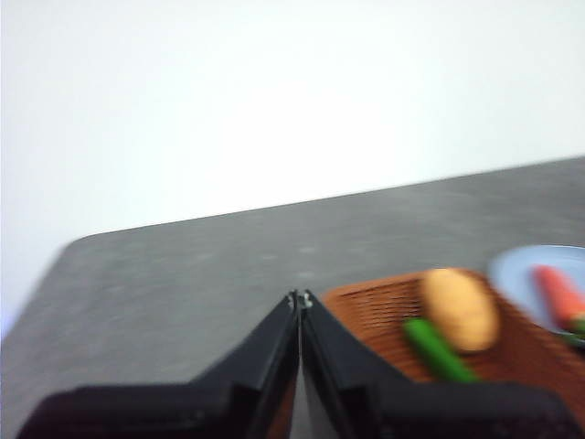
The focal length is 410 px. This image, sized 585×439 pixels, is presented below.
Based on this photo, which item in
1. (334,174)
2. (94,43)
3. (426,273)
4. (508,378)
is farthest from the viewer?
(334,174)

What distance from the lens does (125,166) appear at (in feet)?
2.419

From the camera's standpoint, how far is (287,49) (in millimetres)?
701

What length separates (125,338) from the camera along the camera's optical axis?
51.7 centimetres

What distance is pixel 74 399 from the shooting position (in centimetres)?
5.5

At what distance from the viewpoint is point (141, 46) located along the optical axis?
0.654 metres

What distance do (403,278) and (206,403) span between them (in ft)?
1.468

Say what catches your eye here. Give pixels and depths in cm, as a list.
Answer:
- wicker basket (384,306): 47.6 cm
- carrot (559,294): 49.0 cm

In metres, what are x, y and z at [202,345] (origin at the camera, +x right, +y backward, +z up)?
(-0.115, -0.494, -0.149)

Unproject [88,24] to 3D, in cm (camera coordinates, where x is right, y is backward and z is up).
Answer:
(-31.7, -62.6, 29.4)

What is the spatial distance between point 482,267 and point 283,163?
39.5 cm

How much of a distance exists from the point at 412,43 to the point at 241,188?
406 mm

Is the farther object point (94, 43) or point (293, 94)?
point (293, 94)

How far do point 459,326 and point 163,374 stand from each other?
12.52 inches

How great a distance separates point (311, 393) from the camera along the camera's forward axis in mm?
104

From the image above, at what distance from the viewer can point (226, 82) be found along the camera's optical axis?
70.5 cm

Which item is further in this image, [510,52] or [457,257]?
[510,52]

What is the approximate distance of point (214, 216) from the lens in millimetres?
814
